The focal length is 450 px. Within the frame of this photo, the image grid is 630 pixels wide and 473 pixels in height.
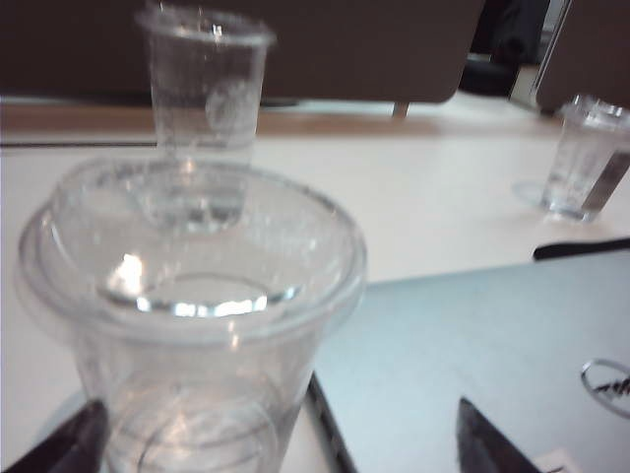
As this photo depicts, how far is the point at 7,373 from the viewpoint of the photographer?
22.4cm

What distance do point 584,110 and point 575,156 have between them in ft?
0.152

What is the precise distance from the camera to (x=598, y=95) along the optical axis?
3.064 ft

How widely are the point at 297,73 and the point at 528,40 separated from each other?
2.384 feet

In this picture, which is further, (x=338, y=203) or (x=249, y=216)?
(x=338, y=203)

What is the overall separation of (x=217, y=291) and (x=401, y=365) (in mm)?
133

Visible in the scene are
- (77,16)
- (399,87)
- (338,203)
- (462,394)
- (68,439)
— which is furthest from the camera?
(399,87)

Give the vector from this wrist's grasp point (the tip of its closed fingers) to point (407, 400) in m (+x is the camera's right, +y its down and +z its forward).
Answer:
(0.051, 0.044, 0.130)

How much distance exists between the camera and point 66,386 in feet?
0.733

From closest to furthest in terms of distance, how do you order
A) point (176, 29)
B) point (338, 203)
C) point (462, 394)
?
point (462, 394) → point (176, 29) → point (338, 203)

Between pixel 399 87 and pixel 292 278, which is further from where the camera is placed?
pixel 399 87

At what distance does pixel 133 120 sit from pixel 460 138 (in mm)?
487

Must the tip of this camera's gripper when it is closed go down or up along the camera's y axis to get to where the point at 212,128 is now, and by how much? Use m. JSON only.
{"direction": "up", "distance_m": 0.117}

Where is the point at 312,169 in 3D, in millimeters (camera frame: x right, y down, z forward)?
(-12, -77, 508)

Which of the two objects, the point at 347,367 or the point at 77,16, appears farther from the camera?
the point at 77,16

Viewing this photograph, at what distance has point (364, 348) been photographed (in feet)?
0.823

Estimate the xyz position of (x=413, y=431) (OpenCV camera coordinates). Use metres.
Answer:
(0.042, 0.091, 0.211)

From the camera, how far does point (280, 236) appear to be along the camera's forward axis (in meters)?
0.375

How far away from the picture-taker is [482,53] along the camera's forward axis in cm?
119.3

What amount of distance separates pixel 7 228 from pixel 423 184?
1.332 feet

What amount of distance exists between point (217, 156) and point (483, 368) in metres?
0.235

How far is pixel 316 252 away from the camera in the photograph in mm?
362

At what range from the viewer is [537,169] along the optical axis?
2.111ft

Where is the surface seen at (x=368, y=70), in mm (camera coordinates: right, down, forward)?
(71, -262, 702)

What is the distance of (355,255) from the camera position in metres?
0.361

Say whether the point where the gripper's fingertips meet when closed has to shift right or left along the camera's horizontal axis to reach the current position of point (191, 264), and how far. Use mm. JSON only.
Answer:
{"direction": "left", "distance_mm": 86}

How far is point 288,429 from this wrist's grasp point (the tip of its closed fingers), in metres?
0.131
